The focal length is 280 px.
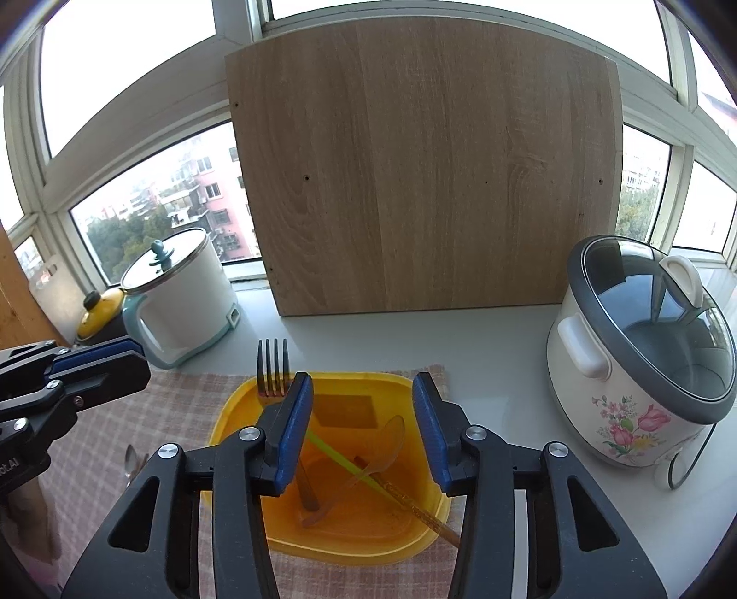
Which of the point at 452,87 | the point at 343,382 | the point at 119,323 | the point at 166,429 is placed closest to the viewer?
the point at 343,382

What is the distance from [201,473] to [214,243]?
1.859 feet

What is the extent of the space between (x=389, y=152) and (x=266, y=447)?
0.321 meters

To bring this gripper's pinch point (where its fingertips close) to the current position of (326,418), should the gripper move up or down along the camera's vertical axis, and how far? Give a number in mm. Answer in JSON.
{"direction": "down", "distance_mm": 51}

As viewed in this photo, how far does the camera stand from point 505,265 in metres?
0.361

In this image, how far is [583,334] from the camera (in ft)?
0.609

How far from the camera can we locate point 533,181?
0.290 meters

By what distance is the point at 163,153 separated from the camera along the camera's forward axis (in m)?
0.386

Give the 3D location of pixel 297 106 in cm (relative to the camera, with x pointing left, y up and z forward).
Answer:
(7.8, 23.8, 27.0)

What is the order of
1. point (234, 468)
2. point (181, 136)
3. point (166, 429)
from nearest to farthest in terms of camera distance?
point (234, 468) → point (166, 429) → point (181, 136)

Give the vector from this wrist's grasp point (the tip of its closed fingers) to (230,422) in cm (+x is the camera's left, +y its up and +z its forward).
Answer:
(9.0, -4.1, 3.4)

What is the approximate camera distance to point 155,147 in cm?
34.6

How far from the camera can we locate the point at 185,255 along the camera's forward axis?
33.6cm

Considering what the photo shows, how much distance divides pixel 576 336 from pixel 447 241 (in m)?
0.209

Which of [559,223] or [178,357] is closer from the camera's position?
[559,223]

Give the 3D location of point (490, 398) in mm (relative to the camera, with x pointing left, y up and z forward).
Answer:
(-148, -106, 293)

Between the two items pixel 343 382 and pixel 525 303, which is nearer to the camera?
pixel 343 382

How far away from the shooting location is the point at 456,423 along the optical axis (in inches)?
3.25

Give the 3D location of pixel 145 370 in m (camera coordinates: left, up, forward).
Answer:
(0.097, -0.028, 0.097)

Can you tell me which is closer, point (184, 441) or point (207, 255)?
point (184, 441)

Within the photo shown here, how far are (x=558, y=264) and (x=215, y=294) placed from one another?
519 mm

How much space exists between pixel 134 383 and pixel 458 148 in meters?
0.362

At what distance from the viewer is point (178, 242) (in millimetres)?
387

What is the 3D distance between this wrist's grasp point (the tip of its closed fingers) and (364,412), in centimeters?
8.2

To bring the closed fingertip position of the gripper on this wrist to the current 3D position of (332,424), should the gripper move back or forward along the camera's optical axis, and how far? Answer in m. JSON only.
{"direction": "forward", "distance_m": 0.086}

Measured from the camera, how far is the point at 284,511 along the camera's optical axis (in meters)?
0.195

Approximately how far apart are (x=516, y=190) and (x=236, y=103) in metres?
0.374
